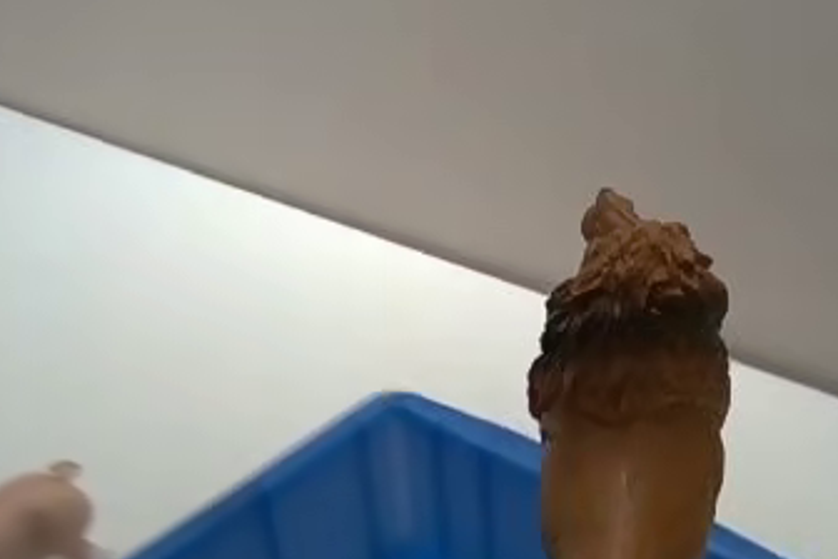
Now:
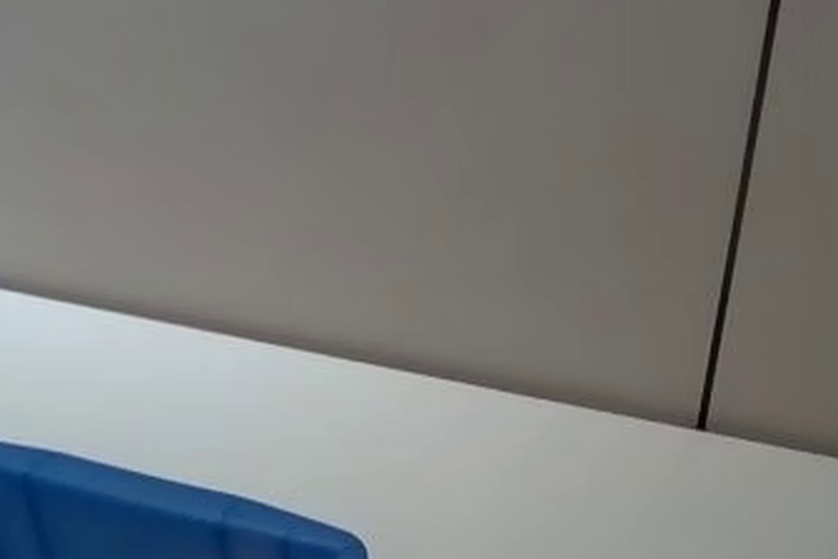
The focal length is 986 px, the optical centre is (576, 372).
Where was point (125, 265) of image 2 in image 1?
[548, 246]
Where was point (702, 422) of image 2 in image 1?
out of view
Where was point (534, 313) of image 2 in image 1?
out of view
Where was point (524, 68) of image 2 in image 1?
out of view
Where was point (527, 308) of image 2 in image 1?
out of view
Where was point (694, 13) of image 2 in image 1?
out of view
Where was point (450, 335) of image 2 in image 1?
out of view
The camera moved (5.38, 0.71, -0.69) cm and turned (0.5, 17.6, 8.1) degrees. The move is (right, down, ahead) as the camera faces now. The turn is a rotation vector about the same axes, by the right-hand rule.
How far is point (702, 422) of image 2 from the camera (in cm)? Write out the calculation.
Same point in image 1: out of view, so can't triangulate
Depth ~ 52.6 cm
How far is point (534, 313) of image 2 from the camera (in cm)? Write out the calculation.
Same point in image 1: out of view, so can't triangulate
Depth ~ 51.2 cm
